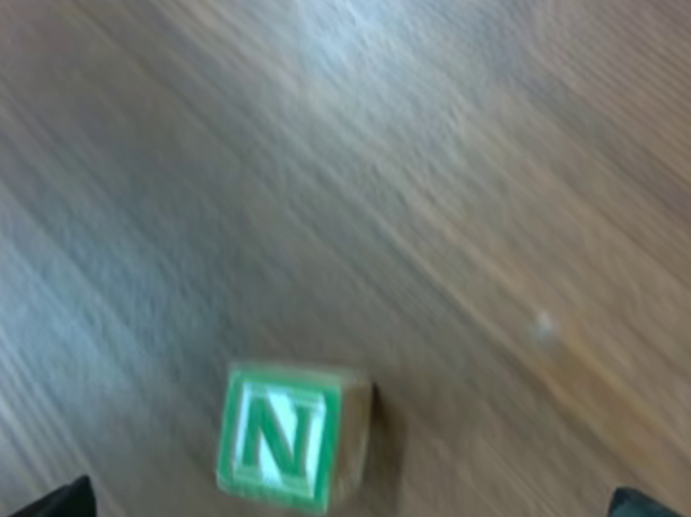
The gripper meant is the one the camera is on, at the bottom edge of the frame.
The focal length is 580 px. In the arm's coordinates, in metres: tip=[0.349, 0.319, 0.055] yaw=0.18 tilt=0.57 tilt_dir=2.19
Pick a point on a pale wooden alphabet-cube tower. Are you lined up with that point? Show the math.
Pale wooden alphabet-cube tower: pixel (297, 408)
Where the gripper would land: (414, 449)
Gap right in the image ≈ -0.022 m
Gap up in the image ≈ 0.014 m
Image right, in the arm's axes = (cos(yaw), sin(yaw)) = (cos(0.18), sin(0.18)) = (0.984, 0.179)
Image up, in the arm's axes = (-sin(yaw), cos(yaw)) = (-0.179, 0.984)
Move = gap right · image right + gap up · image up = -0.022 · (0.984, 0.179) + 0.014 · (-0.179, 0.984) = (-0.024, 0.010) m
Target = tip + move = (0.349, 0.319) + (-0.024, 0.010) = (0.325, 0.329) m
Distance to move = √((-0.024)² + 0.010²) = 0.026 m
Lined up (within 0.02 m)? 0.026 ≥ 0.02, so no
